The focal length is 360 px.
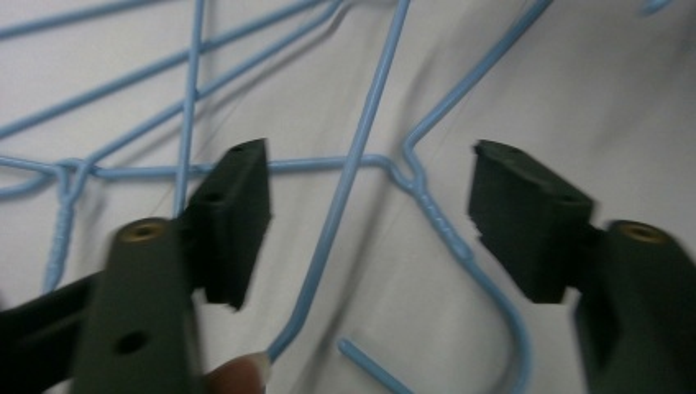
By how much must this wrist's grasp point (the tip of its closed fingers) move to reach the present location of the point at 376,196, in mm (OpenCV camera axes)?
(7, 4, 41)

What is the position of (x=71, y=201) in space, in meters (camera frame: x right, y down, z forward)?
(-0.125, 0.002, 0.160)

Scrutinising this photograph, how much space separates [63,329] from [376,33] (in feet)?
0.55

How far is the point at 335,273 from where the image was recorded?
140mm

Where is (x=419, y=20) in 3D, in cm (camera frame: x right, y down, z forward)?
(3.6, -8.8, 17.7)

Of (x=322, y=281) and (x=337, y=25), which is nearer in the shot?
(x=322, y=281)

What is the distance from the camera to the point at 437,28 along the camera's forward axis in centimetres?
17.4

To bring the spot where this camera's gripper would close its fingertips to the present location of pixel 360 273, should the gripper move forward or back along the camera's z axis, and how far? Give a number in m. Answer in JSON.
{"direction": "forward", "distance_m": 0.032}

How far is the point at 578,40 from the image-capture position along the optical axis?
0.16 meters

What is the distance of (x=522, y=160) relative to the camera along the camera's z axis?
91mm

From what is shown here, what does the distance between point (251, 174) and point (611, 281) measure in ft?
0.26

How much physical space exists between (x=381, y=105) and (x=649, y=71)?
0.386ft

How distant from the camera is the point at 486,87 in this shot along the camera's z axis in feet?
0.53

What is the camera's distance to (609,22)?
16.5 centimetres

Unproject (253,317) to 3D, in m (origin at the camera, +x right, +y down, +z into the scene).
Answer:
(-0.036, 0.047, 0.137)

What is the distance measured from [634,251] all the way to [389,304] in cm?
8.3

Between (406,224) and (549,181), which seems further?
(406,224)

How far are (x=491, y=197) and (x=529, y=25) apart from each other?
120 mm

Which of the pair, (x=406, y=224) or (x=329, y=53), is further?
(x=329, y=53)

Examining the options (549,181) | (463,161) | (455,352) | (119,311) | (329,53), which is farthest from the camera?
(329,53)

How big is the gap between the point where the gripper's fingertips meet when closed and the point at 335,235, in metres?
0.04

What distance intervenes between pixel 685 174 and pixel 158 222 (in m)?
0.18

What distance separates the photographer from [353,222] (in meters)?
0.15

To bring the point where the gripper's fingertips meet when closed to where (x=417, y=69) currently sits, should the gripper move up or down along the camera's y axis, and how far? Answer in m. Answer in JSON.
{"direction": "up", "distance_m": 0.055}

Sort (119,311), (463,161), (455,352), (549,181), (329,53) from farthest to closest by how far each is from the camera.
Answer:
(329,53) → (463,161) → (455,352) → (549,181) → (119,311)

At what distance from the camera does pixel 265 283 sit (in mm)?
141

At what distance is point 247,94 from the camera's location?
17.2 cm
